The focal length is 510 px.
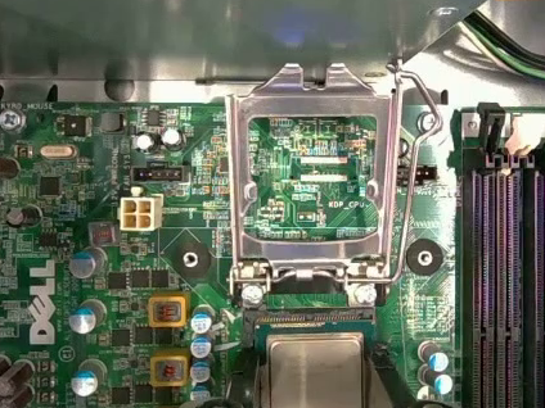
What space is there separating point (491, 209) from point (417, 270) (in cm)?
3.1

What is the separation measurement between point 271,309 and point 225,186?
0.137 ft

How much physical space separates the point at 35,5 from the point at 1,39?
3.0 centimetres

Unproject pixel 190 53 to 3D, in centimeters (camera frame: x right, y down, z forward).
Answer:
(-2.1, -3.9, 13.1)

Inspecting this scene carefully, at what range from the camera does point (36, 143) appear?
160mm

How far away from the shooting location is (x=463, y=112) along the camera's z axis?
0.164 metres

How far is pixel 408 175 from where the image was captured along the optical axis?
15.5 cm

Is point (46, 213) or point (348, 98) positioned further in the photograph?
point (46, 213)

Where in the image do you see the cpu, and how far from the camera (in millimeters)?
[316,384], 157 millimeters

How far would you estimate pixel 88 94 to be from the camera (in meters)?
0.168

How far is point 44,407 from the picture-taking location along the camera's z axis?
16.5cm

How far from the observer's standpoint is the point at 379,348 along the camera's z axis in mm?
158

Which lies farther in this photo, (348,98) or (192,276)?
(192,276)

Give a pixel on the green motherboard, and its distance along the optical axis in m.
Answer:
(40,241), 0.162 m

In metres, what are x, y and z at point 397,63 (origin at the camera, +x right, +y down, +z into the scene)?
(0.034, -0.038, 0.136)

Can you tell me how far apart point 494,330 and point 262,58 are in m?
0.112

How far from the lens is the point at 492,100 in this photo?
0.172 m

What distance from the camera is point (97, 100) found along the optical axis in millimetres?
168
